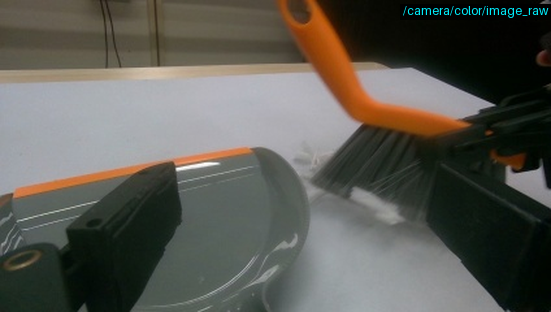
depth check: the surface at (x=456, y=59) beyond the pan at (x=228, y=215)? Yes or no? Yes.
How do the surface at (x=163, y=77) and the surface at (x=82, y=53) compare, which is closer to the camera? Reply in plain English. The surface at (x=163, y=77), it seems.
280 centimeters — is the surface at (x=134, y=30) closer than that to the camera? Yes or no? Yes.
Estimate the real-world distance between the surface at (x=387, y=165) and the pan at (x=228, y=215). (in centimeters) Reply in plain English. It comes to 12.1 centimeters.
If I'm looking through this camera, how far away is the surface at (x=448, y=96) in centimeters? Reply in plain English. It's about 54.5 centimeters away.
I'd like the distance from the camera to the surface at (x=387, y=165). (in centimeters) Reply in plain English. It's about 20.2 centimeters away.
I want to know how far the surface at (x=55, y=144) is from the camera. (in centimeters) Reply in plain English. Estimated at 23.7 centimeters.
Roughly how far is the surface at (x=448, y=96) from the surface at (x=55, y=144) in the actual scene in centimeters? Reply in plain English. I get 61.6 centimeters.
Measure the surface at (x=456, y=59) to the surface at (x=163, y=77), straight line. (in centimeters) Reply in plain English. My estimate is 104.1 centimeters.
